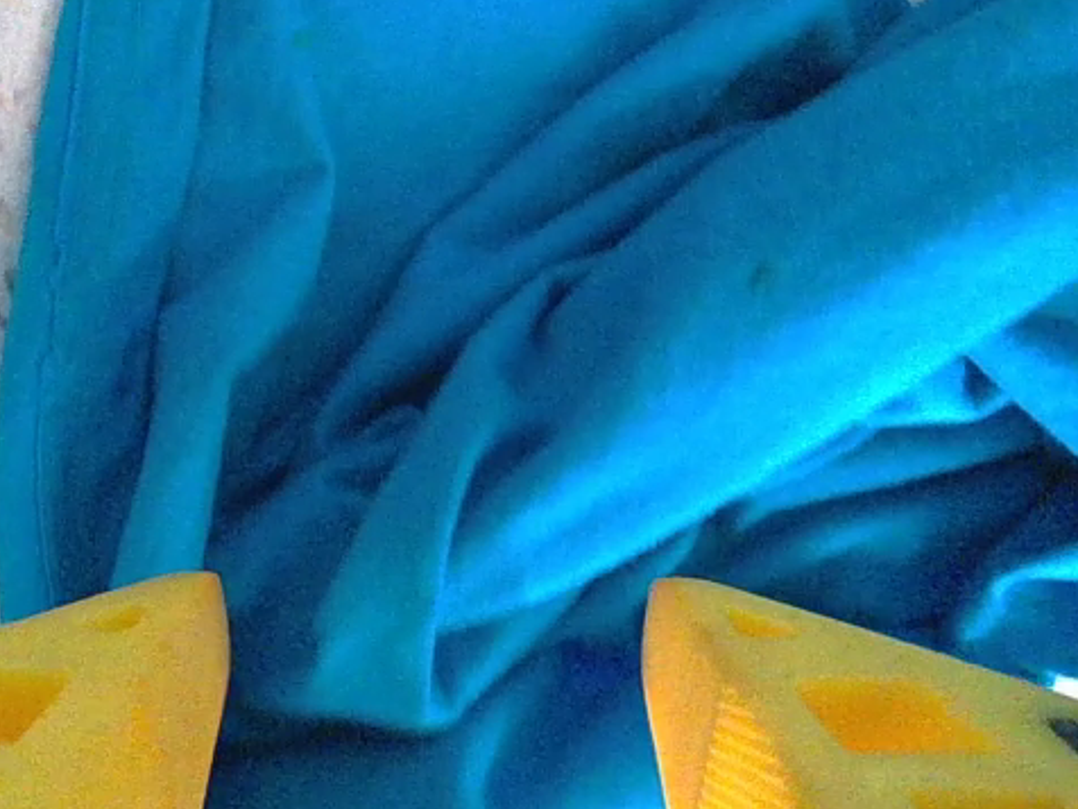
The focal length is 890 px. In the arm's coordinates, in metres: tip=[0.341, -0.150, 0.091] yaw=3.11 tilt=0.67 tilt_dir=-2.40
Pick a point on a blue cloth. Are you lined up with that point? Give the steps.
Blue cloth: at (528, 234)
Where the gripper would land if lowered vertically: (269, 508)
Error right in the picture ≈ 0.059 m
Error up in the picture ≈ 0.046 m
Picture right, in the arm's axes = (cos(yaw), sin(yaw)) = (cos(3.11), sin(3.11)) = (-1.000, 0.032)
Picture up, in the arm's axes = (-sin(yaw), cos(yaw)) = (-0.032, -1.000)
Move = error right * picture right + error up * picture up = 0.059 * (-1.000, 0.032) + 0.046 * (-0.032, -1.000) = (-0.060, -0.044) m
New position = tip + move = (0.341, -0.150) + (-0.060, -0.044) = (0.281, -0.194) m
Length of the move = sqrt((-0.060)^2 + (-0.044)^2) = 0.074 m
Lined up (within 0.02 m)? 0.074 >= 0.02, so no
